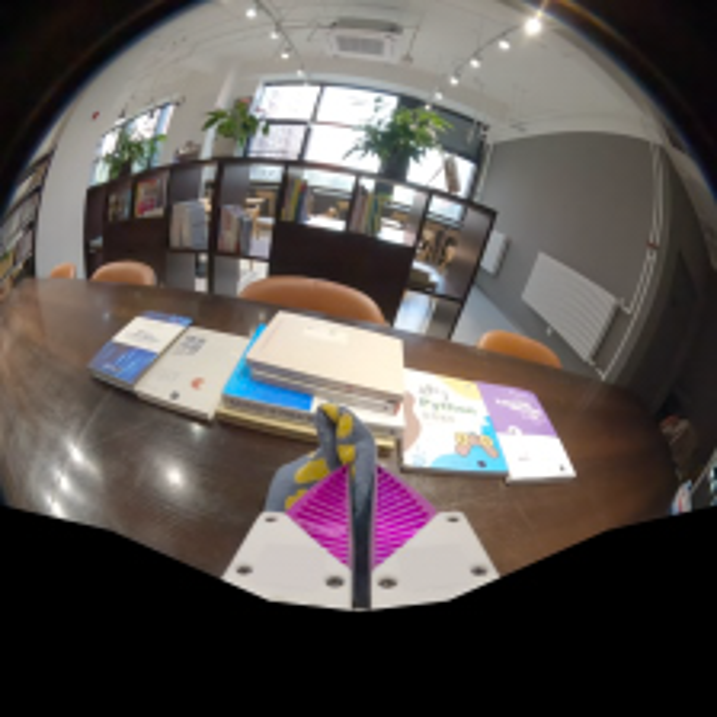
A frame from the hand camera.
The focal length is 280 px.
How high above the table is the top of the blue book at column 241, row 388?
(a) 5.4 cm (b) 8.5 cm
a
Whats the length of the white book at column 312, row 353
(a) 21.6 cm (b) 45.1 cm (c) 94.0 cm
a
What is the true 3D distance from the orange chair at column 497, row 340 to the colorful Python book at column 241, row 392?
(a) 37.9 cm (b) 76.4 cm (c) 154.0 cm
b
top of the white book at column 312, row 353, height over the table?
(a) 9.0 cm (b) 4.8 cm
a
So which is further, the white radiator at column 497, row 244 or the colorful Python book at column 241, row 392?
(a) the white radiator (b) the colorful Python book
a
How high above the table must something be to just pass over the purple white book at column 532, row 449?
1.8 cm
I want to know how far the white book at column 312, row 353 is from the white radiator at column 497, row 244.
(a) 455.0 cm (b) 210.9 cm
a
